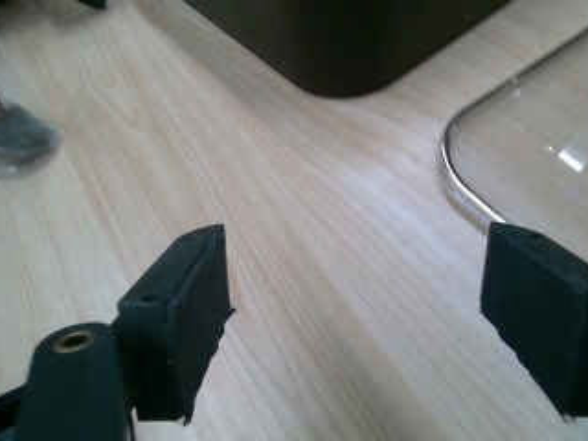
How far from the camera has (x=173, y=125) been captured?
0.816ft

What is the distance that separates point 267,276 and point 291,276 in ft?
0.04

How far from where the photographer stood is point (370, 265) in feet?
0.58

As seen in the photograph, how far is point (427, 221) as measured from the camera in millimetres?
184

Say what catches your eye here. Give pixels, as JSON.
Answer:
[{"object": "clear tray", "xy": [454, 173]}]

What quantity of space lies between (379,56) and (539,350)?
0.18m

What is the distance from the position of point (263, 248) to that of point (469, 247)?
95 mm

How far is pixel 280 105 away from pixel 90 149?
118mm

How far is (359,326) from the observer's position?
0.17 metres

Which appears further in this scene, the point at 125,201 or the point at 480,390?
the point at 125,201

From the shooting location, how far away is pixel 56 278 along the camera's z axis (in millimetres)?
206

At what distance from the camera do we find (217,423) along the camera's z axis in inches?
6.16

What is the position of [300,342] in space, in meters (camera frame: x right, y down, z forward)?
(0.003, 0.051, 0.167)

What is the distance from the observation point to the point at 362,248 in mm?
183

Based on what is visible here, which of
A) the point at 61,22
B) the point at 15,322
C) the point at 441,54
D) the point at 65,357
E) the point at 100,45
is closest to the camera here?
the point at 65,357

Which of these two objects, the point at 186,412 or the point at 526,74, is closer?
the point at 186,412

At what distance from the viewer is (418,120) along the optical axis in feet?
0.71

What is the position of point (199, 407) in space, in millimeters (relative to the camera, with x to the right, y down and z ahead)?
(-37, 74, 161)
